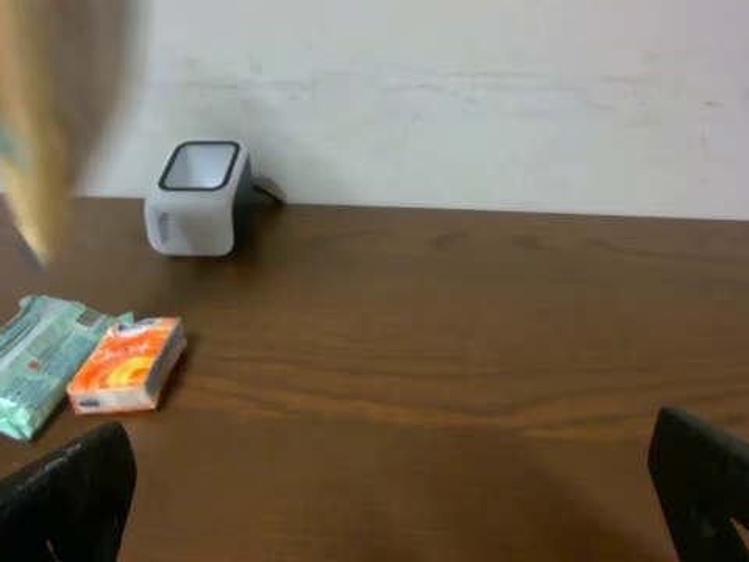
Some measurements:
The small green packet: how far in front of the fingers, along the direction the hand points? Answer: 18.2 centimetres
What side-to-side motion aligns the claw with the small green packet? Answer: left by 23.5 centimetres
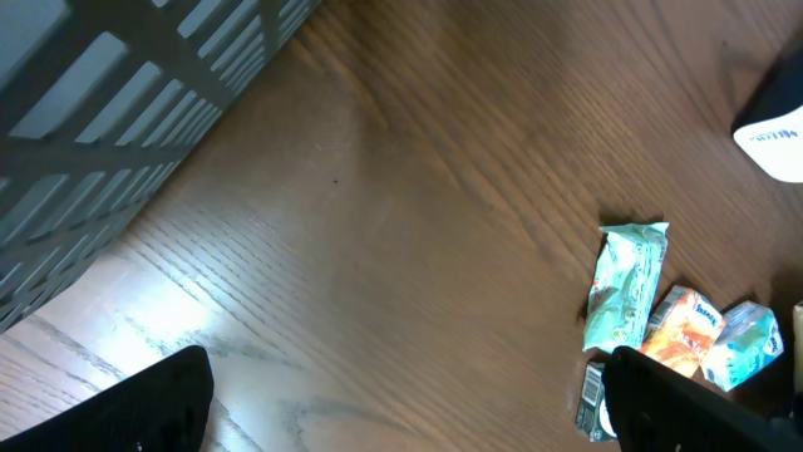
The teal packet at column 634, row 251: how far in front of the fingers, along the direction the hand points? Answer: 21.7 centimetres
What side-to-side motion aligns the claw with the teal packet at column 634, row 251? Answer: right by 18.7 centimetres
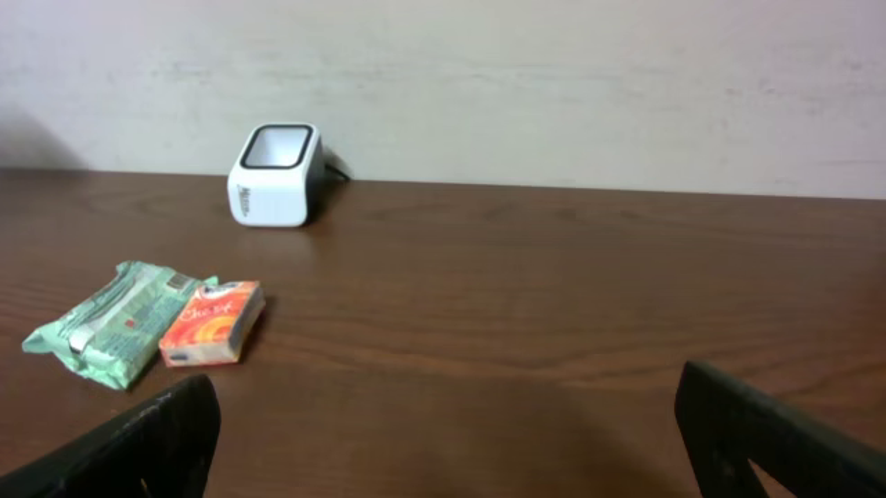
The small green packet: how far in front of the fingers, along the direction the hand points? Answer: 18.1 centimetres
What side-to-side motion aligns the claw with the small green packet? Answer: left by 23.5 centimetres
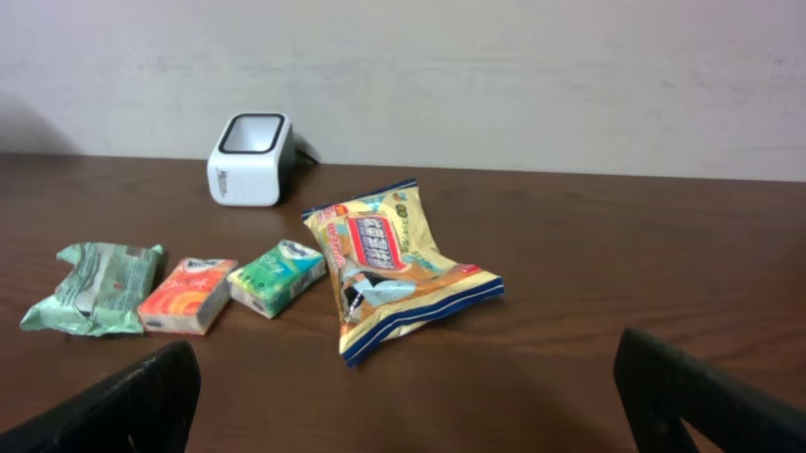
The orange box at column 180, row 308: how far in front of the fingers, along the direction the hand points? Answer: 18.6 centimetres
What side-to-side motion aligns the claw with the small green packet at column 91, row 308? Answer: left by 23.5 centimetres
